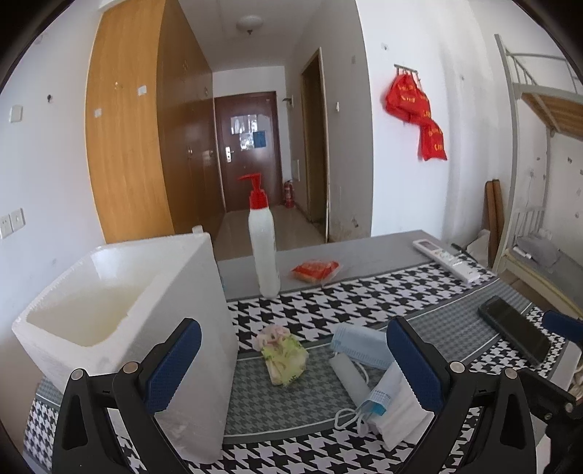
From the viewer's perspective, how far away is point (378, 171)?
4.109 ft

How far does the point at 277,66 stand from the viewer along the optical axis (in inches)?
110.40

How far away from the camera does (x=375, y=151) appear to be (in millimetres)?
1196

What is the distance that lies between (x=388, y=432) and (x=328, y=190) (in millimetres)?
2095

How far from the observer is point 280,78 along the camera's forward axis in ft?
9.581

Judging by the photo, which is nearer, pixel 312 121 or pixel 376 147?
pixel 376 147

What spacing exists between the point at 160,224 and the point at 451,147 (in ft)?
7.013

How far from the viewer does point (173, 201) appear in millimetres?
1292

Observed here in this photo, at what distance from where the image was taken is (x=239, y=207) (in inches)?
147.66

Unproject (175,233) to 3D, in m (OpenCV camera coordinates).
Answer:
(-0.758, -0.130, 1.300)

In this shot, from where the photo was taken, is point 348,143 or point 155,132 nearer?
point 155,132

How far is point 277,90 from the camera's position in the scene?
300.8 centimetres

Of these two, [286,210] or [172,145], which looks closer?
[172,145]

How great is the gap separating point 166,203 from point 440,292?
1398mm

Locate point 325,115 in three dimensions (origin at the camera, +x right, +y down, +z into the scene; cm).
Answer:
(29.7, -125.6, 175.5)

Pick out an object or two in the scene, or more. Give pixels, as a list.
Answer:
- white foam box (120, 321)

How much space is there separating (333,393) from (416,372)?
6.77 inches

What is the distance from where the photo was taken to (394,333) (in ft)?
0.312
